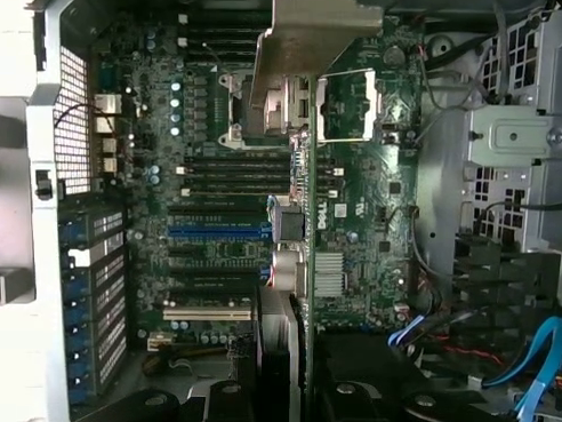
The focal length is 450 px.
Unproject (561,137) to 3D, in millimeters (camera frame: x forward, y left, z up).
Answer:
(378, -227, 59)

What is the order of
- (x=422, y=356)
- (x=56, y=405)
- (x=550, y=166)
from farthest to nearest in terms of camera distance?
(x=422, y=356) > (x=550, y=166) > (x=56, y=405)

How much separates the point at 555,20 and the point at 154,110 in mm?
345

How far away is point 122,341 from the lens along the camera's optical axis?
0.418m

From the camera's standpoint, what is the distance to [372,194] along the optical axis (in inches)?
17.72

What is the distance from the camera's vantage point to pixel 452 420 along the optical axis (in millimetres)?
94

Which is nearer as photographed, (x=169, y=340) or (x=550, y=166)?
(x=550, y=166)

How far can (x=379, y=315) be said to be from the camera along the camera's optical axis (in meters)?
0.463

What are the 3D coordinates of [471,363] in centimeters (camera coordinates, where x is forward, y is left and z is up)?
(40.3, -16.8, -13.5)

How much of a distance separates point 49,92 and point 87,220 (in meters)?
0.094

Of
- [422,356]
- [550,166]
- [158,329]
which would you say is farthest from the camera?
[158,329]

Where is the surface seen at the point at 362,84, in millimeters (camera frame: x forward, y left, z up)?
(440, -78, 121)

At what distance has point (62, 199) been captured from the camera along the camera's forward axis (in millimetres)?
292

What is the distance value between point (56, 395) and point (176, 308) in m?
0.157

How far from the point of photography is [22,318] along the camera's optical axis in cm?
45.1

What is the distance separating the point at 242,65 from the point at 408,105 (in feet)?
0.537

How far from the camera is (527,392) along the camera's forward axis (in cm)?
31.0

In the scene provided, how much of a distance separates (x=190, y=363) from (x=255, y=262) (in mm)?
114

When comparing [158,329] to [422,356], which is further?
[158,329]

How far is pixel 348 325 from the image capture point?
46.0cm

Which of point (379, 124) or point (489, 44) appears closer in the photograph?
point (379, 124)

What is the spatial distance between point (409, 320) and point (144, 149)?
313mm

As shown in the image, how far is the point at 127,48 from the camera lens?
0.418 metres
